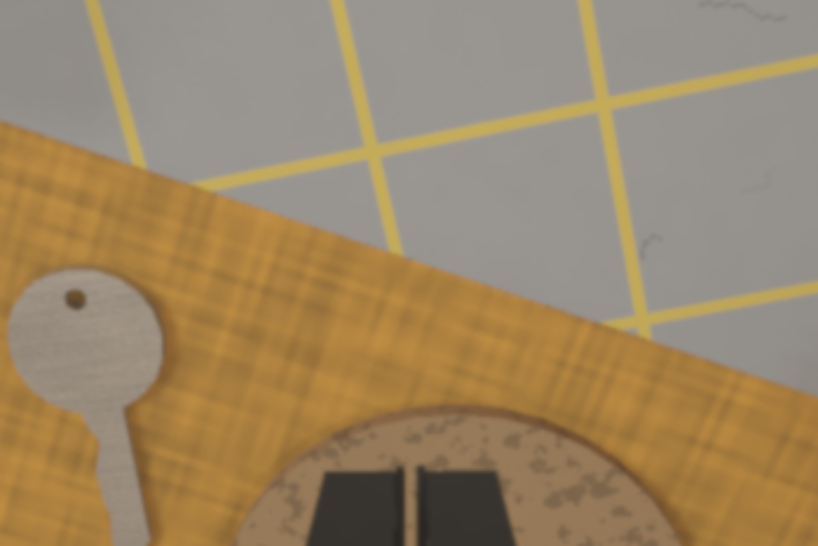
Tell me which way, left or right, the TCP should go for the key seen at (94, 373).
left
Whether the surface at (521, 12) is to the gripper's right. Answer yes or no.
yes
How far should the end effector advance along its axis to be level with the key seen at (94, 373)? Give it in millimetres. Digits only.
93
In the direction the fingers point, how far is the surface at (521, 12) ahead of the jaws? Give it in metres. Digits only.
0.094
